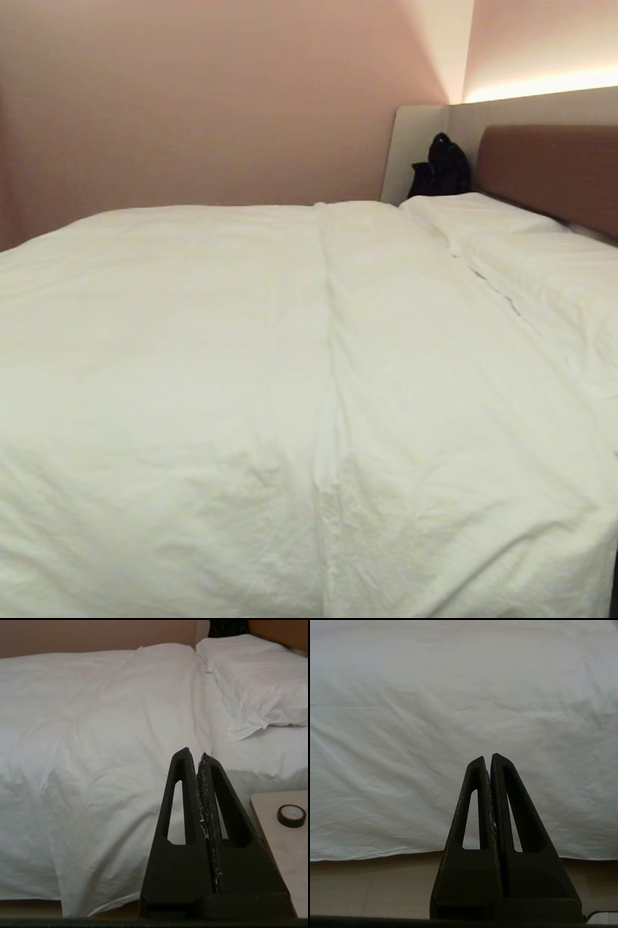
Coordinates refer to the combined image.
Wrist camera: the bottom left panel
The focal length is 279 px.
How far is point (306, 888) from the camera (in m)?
0.447
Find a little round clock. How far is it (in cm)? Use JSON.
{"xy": [291, 816], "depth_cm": 56.9}
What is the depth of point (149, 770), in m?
0.623
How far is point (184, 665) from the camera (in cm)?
124.9
